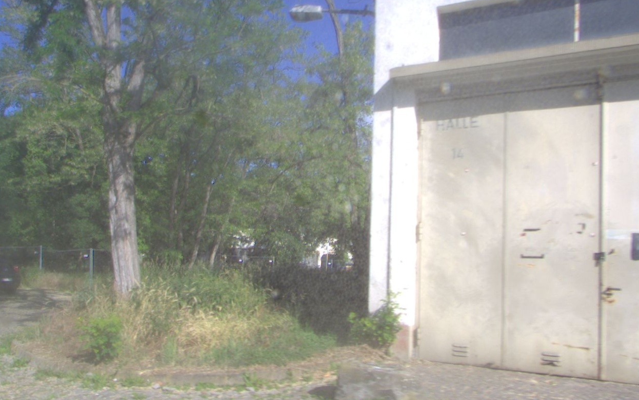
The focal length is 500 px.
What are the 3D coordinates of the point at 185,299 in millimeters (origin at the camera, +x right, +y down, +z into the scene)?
(-2188, 1554, 7952)

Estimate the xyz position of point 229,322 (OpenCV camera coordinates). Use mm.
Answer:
(-1473, 1922, 7973)

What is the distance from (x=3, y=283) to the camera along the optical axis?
713 inches

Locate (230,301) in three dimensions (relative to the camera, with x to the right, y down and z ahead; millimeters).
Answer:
(-1539, 1671, 8458)

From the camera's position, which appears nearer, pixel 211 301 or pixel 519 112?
pixel 519 112

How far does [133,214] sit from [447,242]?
17.9 ft

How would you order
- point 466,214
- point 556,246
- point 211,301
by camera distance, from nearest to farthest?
point 556,246 < point 466,214 < point 211,301

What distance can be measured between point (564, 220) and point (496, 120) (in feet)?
4.97

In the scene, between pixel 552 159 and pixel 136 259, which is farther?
pixel 136 259

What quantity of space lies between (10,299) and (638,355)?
58.6 feet

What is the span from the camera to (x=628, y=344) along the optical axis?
250 inches

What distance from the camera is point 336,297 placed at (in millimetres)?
10972

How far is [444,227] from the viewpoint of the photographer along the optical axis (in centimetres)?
725

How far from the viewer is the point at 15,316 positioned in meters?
12.0

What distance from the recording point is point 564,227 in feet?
22.1

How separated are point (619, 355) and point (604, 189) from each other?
1928mm

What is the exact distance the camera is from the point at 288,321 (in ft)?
27.7

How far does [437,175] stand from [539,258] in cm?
166

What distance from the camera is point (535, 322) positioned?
21.9ft

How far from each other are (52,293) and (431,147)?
18326mm

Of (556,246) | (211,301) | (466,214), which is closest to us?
(556,246)

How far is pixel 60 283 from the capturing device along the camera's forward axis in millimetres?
23645

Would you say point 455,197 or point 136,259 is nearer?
point 455,197
